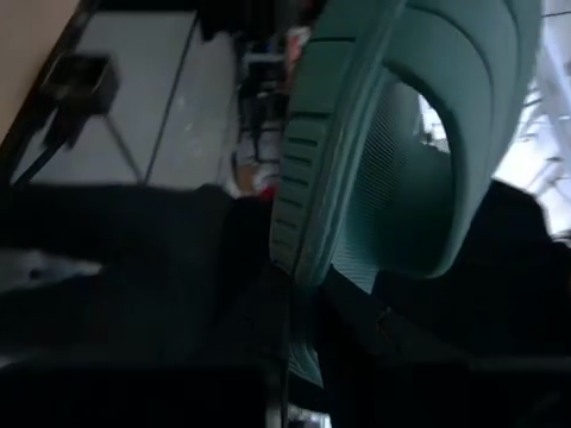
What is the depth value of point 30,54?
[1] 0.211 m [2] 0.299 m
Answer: 2
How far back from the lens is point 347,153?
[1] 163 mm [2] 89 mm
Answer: 2
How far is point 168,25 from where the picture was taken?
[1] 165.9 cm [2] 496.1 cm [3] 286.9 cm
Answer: 3
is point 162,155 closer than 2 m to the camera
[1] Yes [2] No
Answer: 2
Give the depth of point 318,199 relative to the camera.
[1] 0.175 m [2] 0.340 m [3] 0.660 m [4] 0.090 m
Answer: 4
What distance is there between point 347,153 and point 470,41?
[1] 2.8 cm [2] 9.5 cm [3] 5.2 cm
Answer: 3
